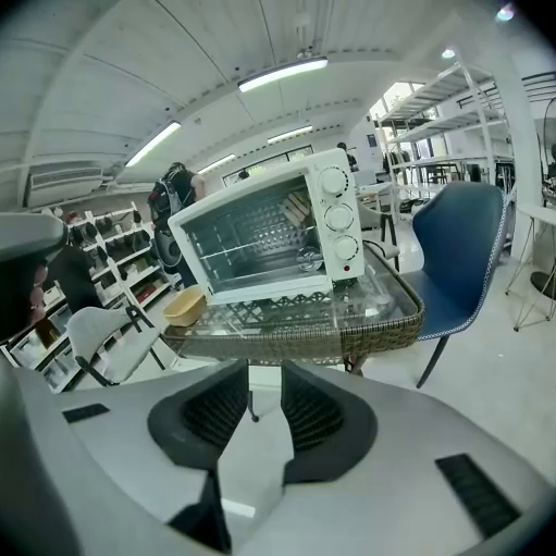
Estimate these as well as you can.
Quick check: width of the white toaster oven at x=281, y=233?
26 cm
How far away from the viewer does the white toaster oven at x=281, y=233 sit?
57 cm
